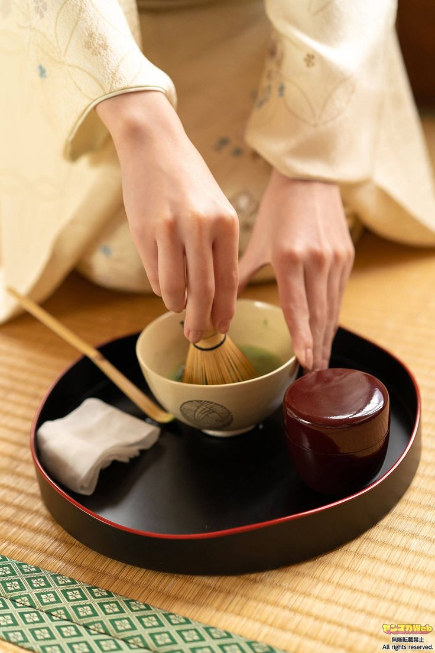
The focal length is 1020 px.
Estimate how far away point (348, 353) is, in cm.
89.9
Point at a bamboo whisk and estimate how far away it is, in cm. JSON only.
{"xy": [216, 361], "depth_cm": 79.0}
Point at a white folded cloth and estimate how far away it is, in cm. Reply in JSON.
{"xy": [91, 442], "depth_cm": 80.8}
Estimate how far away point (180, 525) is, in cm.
74.2
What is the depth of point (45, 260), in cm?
105.6
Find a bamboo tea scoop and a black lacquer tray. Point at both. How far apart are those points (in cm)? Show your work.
Bamboo tea scoop: at (96, 360), depth ≈ 89.5 cm
Black lacquer tray: at (224, 480), depth ≈ 77.8 cm
Difference across the image ≈ 14.2 cm
Depth difference = 89.5 - 77.8 = 11.7 cm
Straight-line distance = √(difference across the image² + depth difference²) = √(14.2² + 11.7²) = 18.4 cm
